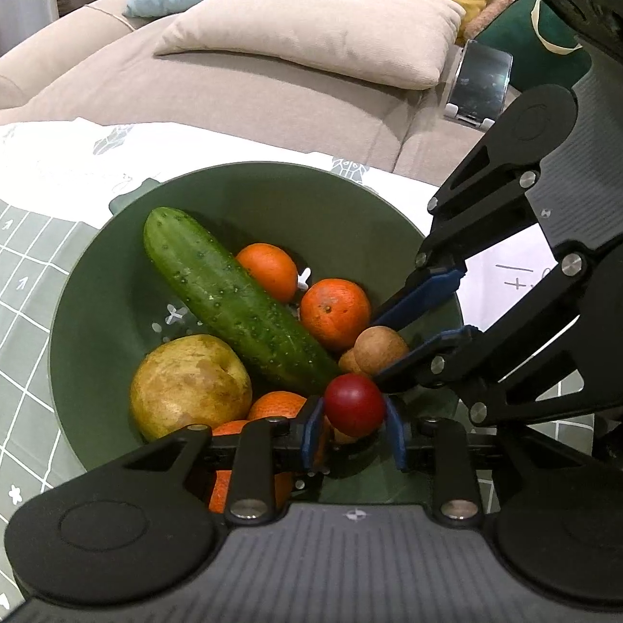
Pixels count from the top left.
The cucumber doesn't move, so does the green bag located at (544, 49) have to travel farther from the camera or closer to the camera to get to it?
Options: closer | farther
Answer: closer
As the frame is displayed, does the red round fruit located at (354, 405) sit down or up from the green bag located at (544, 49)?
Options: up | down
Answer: down
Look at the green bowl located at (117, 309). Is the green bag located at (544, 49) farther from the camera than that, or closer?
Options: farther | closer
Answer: farther
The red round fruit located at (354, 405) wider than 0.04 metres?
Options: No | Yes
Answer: No
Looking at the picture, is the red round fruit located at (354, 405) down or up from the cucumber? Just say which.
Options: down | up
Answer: down
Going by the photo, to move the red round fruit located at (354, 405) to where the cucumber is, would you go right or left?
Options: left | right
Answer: left
